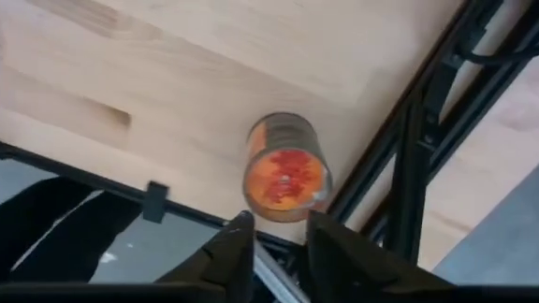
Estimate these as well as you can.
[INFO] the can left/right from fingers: 1 inch right
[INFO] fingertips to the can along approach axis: 6 inches
